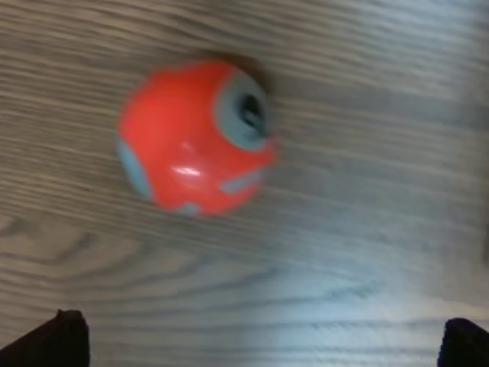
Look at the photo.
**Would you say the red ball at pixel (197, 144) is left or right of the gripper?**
Left

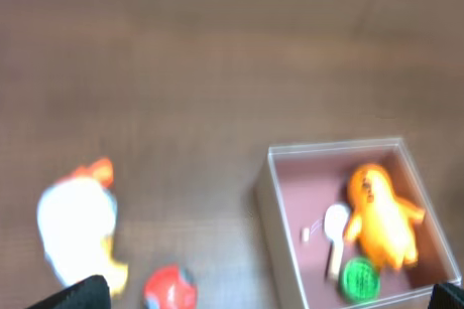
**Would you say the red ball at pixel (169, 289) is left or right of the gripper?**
Left

